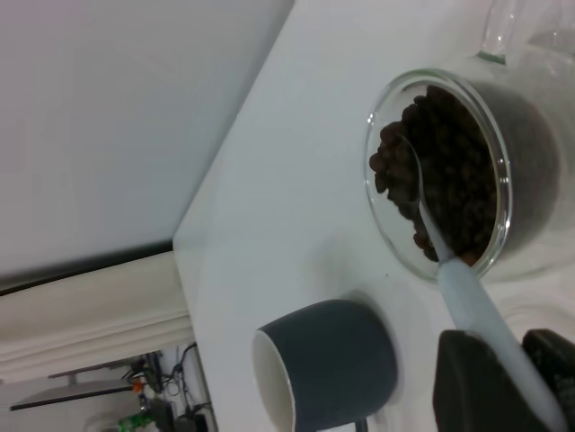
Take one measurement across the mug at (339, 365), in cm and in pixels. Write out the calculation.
Actual size ≈ 10.8 cm
Edge pixels: (254, 365), (396, 365)
Size in pixels = 396 − 254 = 142 px
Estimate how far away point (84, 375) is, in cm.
206.6
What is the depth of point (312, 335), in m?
0.387
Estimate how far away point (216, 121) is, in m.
0.638
